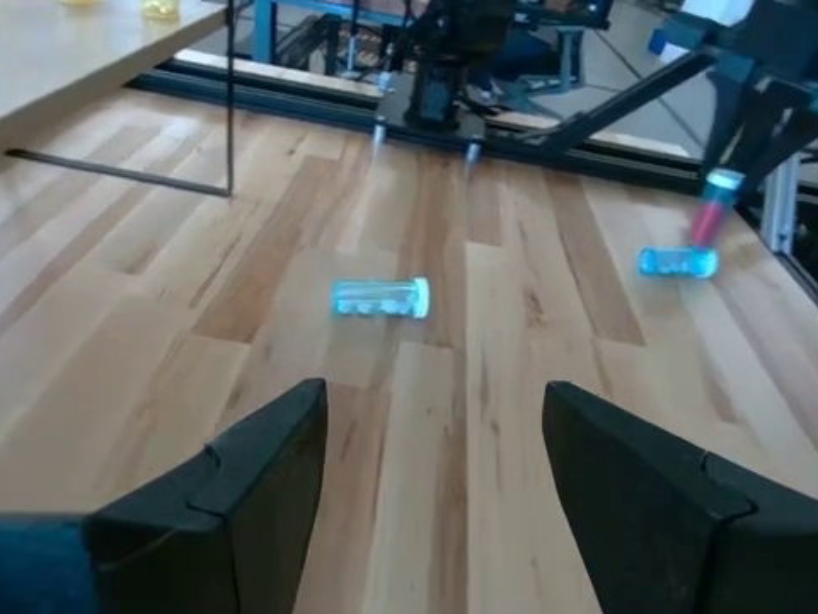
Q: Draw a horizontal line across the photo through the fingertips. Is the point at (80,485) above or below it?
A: below
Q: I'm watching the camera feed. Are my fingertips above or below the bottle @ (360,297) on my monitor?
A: below
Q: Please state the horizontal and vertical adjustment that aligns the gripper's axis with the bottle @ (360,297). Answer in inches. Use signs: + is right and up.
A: (-1.4, -2.4)
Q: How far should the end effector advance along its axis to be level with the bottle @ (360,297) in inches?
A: 9.9
